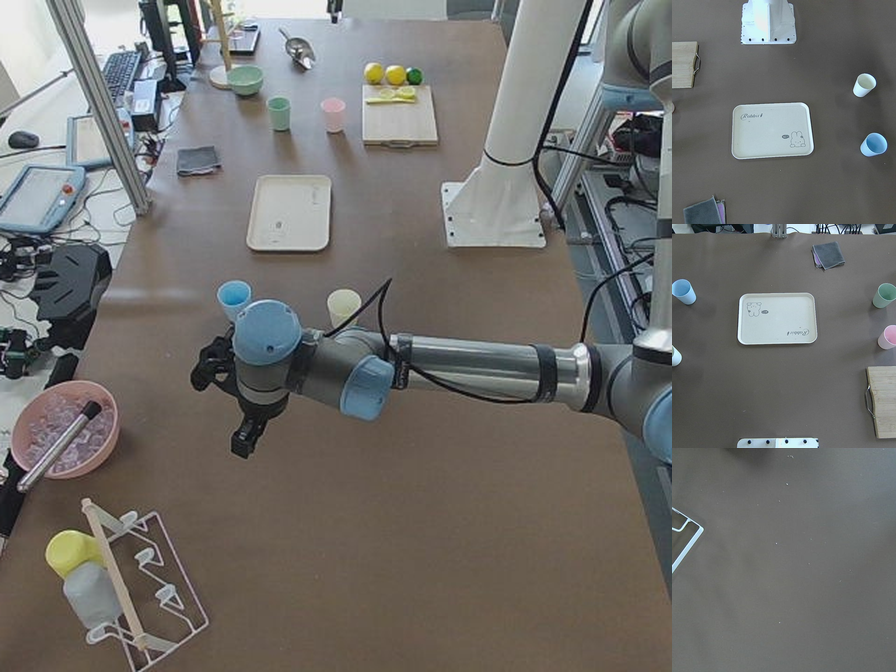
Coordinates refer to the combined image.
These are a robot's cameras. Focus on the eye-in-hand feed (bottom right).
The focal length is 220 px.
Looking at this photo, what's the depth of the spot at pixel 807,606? 35.8 cm
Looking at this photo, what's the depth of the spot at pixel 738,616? 35.8 cm
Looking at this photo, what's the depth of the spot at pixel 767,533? 38.0 cm
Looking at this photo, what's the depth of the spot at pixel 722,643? 35.2 cm
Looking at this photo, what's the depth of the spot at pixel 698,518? 38.7 cm
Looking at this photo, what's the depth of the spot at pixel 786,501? 38.8 cm
